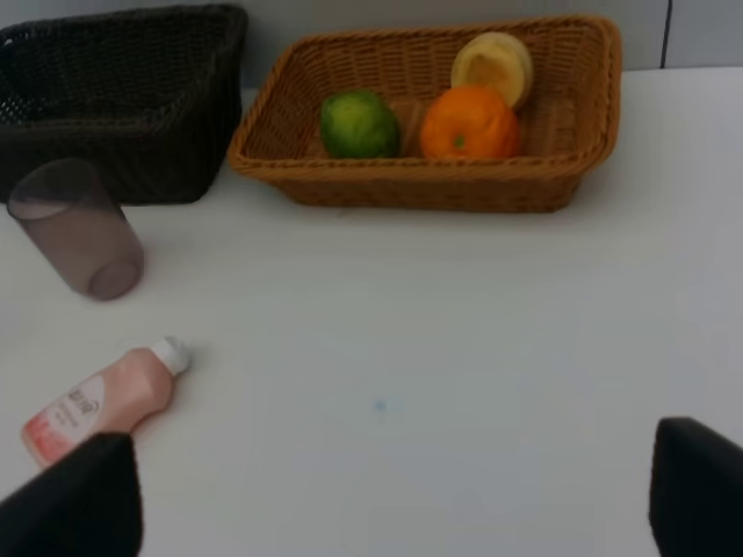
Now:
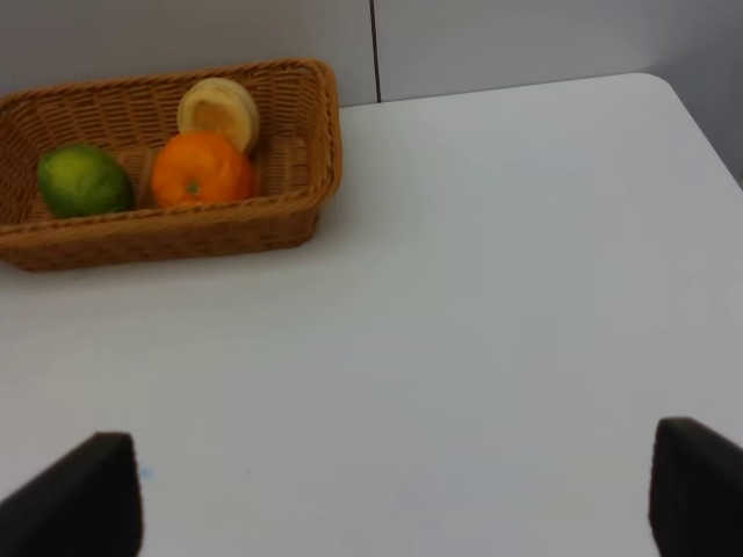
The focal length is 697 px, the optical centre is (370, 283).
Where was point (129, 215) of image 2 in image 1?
[397, 162]
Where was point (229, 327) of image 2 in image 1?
[472, 283]
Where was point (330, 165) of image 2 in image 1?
[604, 131]
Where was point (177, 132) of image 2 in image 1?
[448, 86]
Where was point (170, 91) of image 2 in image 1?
[447, 43]
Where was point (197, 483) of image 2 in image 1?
[427, 423]
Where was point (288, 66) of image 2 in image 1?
[571, 24]
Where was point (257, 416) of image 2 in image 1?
[489, 373]
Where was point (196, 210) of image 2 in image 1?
[459, 164]
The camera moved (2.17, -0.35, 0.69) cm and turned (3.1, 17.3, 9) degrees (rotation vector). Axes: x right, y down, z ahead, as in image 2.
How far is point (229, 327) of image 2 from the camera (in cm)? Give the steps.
Match in image 1: (472, 283)
Lens distortion: small
Without the rotation = (472, 283) rotated by (-3.1, -17.3, -9) degrees = (262, 322)
Disparity in x = 262 - 229 = 33 px
Pixels from centre = 262 - 370 = -108 px
Depth = (focal length * move right - pixels from centre * move ahead) / disparity = (697 * 2.17 - (-108) * 0.69) / 33 = (1512.49 - (-74.52)) / 33 = 1587.01 / 33 = 48.1 cm
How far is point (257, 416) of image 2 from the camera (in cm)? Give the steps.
Match in image 1: (489, 373)
Lens distortion: small
Without the rotation = (489, 373) rotated by (-3.1, -17.3, -9) degrees = (293, 408)
Disparity in x = 293 - 257 = 36 px
Pixels from centre = 293 - 370 = -77 px
Depth = (focal length * move right - pixels from centre * move ahead) / disparity = (697 * 2.17 - (-77) * 0.69) / 36 = (1512.49 - (-53.13)) / 36 = 1565.62 / 36 = 43.5 cm
